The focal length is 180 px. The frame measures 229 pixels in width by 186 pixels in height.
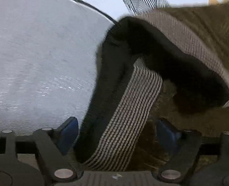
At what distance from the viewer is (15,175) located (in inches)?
2.23

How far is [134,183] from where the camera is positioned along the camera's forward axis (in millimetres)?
59

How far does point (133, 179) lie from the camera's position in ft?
0.203

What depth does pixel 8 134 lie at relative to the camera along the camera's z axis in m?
0.089

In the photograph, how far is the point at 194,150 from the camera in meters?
0.079

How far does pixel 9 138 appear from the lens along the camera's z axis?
85 millimetres

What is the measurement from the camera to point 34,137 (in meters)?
0.092

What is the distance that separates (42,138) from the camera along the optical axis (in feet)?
0.297

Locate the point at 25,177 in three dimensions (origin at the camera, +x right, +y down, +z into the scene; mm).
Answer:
(-33, 32, 57)

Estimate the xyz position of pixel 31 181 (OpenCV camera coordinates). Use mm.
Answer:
(-30, 32, 56)

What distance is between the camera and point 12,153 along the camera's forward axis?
0.073m

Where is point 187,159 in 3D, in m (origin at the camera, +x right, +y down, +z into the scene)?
(0.031, 0.030, 0.072)
